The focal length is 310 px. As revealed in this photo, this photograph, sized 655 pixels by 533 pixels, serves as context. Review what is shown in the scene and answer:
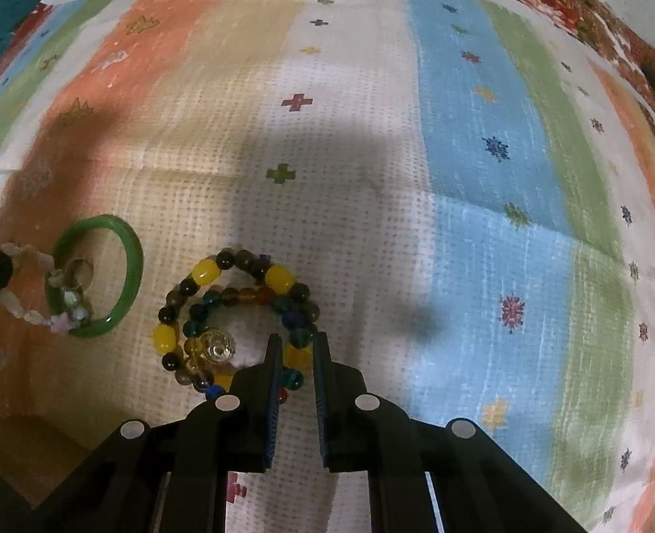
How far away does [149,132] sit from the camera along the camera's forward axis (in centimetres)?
16.8

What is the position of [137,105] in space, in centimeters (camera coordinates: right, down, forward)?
(-13.7, -12.1, 17.4)

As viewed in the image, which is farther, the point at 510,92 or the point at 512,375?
the point at 510,92

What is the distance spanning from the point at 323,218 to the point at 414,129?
3.53 inches

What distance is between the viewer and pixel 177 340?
13.8 cm

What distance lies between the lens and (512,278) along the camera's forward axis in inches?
6.25

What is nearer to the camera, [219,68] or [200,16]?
[219,68]

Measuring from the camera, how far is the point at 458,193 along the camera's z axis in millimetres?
169

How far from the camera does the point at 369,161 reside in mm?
169

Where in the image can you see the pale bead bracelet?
[52,314]

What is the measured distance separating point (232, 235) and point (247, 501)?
13.9 cm

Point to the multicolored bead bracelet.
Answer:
(226, 300)

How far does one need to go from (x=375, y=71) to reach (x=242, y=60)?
100 mm

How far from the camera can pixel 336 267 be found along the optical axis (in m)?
0.152

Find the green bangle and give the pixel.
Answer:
(130, 264)

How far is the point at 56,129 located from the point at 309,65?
21.6 cm

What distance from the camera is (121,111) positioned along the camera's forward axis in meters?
0.172

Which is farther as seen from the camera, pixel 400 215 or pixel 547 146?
pixel 547 146

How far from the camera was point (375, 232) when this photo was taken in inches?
6.16

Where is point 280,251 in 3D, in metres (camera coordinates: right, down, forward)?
(-0.023, -0.008, 0.153)
